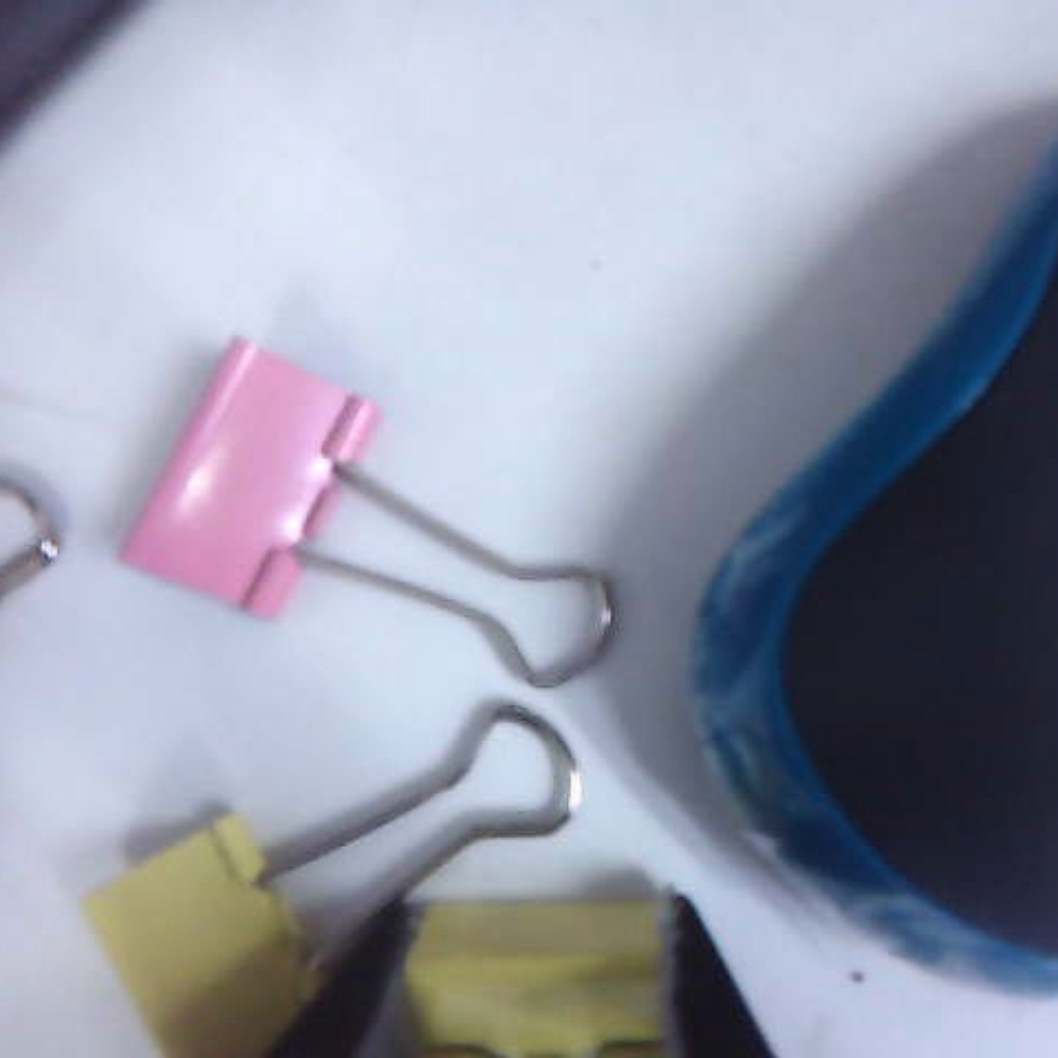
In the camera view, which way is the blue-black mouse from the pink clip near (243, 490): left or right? Right
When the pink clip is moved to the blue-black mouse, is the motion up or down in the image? Down
